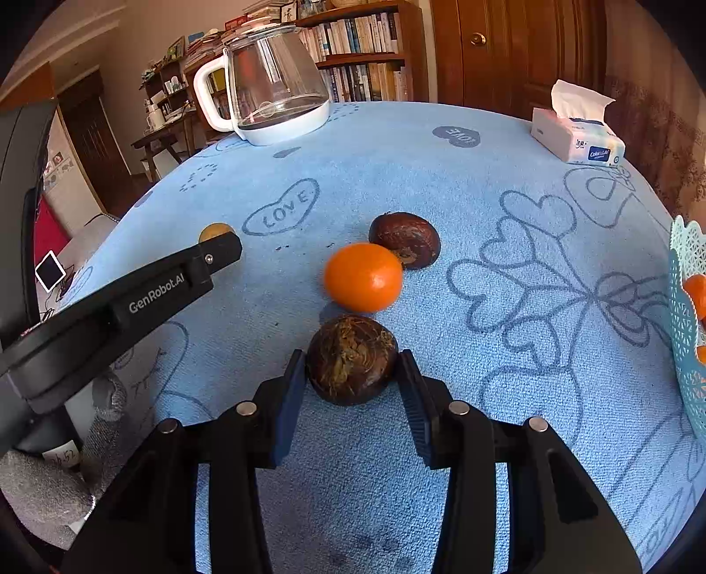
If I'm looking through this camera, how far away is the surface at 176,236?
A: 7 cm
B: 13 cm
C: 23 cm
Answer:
C: 23 cm
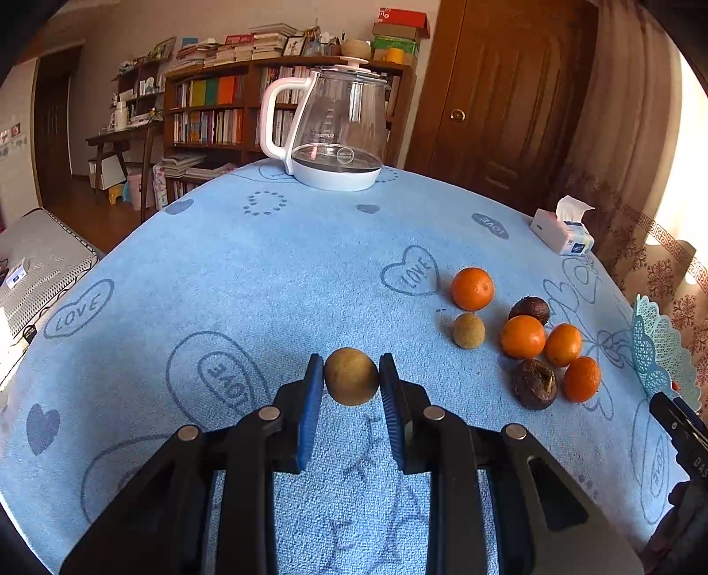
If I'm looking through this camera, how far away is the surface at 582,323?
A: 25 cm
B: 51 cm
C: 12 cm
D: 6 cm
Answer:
A: 25 cm
